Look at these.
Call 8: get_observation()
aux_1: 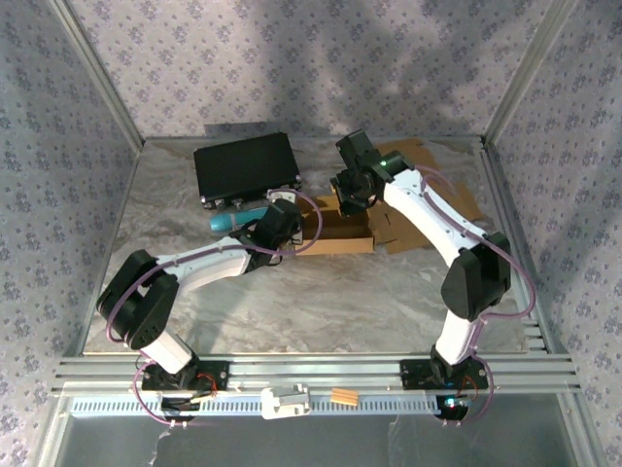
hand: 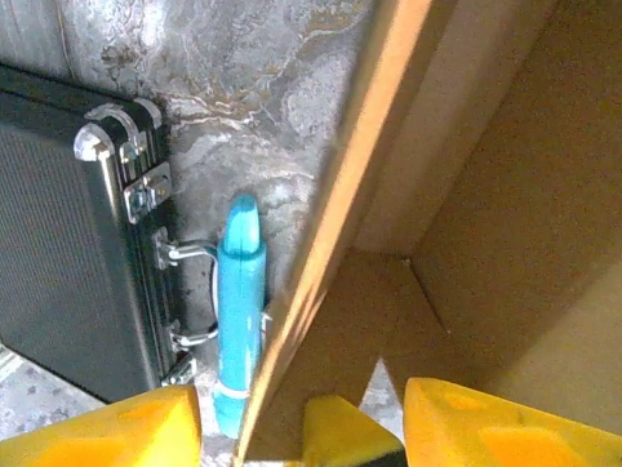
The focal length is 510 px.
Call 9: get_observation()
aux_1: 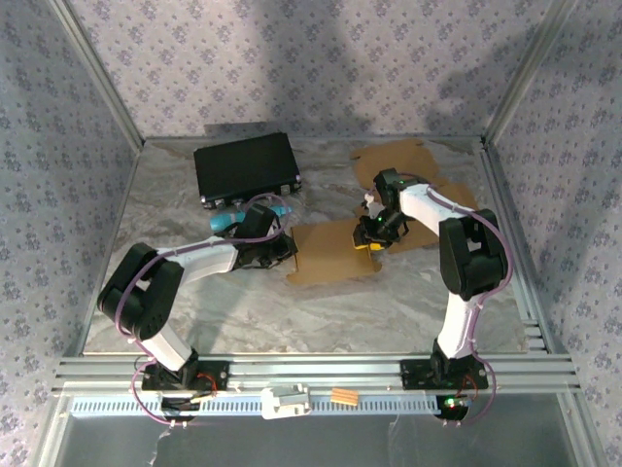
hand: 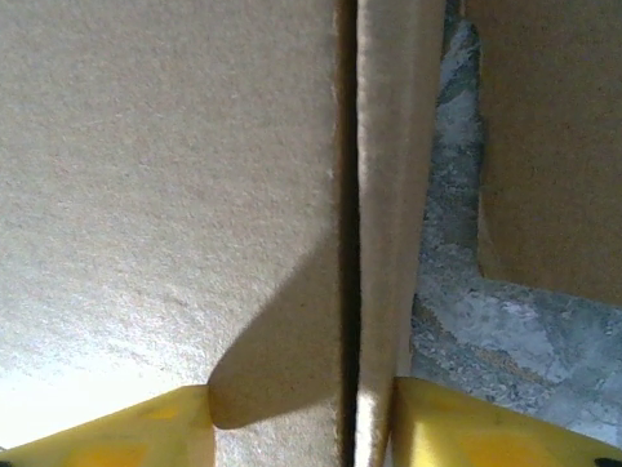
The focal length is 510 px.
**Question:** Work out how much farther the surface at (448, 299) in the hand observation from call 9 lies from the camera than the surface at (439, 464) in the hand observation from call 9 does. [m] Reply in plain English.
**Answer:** Something like 0.047 metres.

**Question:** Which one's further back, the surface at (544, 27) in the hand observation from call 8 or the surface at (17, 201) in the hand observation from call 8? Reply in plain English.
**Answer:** The surface at (17, 201) in the hand observation from call 8 lies farther out.

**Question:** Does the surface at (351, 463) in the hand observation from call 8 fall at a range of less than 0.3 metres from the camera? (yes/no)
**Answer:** Yes.

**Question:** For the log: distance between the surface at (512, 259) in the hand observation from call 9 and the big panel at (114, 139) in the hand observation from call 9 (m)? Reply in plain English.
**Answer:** I get 0.076 metres.

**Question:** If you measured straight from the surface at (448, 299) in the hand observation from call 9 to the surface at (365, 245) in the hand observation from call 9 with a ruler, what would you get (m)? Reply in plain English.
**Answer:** Best guess: 0.047 metres.

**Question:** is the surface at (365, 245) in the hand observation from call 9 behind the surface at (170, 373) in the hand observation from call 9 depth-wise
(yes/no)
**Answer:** No.

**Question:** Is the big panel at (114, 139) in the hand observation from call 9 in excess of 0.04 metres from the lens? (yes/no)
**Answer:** Yes.

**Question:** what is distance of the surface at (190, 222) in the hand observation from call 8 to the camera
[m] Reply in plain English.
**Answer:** The surface at (190, 222) in the hand observation from call 8 sits about 0.369 metres away.

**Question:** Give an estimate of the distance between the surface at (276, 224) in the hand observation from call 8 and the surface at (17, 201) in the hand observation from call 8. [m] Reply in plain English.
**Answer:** 0.177 metres or so.

